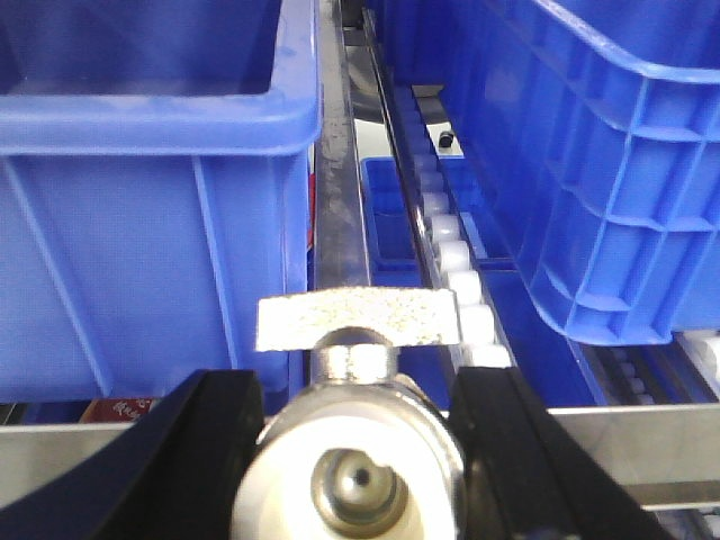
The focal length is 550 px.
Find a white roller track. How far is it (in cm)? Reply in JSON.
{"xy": [450, 253], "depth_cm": 40.7}
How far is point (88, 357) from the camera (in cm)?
26.4
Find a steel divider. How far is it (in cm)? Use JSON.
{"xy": [339, 203], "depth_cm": 40.5}
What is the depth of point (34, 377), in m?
0.28
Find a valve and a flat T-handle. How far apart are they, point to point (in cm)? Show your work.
Valve: pixel (354, 461), depth ≈ 9.3 cm
Flat T-handle: pixel (358, 318), depth ≈ 10.3 cm
Offset in the image plane ≈ 2.3 cm
Depth offset = 10.3 - 9.3 = 1.0 cm
Distance = sqrt(offset in the image plane^2 + depth offset^2) = sqrt(2.3^2 + 1.0^2) = 2.5 cm
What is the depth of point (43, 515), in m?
0.07
